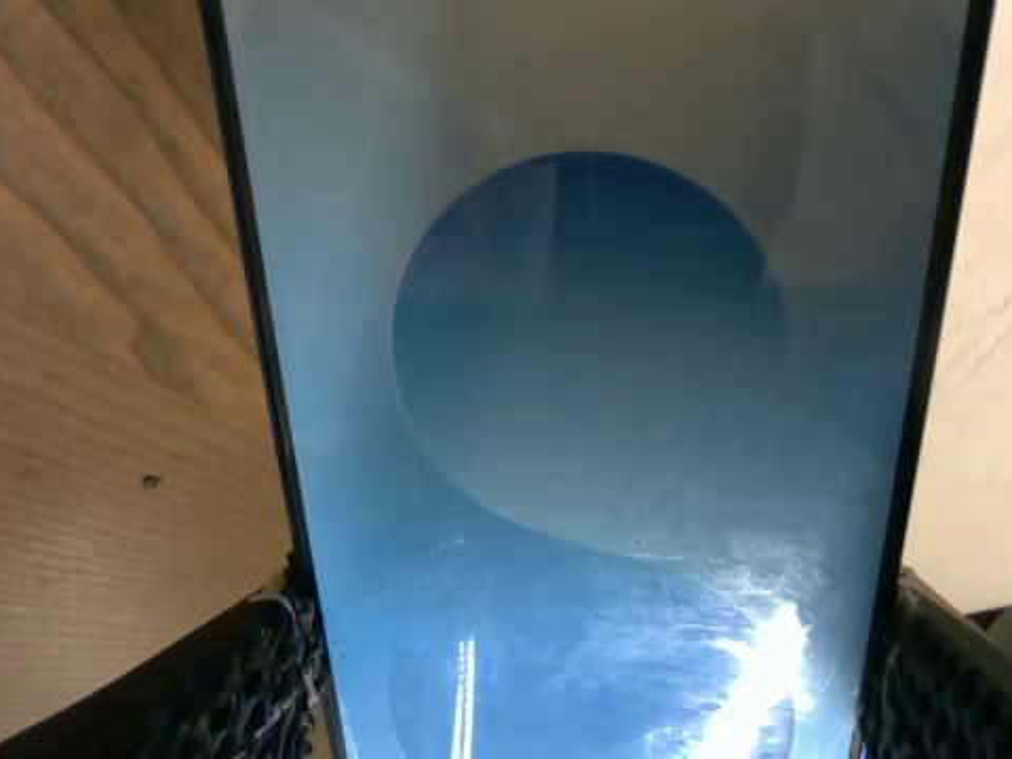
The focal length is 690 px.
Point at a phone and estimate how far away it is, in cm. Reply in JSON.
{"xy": [595, 203], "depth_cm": 7.4}
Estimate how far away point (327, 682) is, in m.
0.09
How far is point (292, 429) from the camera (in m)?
0.08
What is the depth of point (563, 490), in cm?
8.4
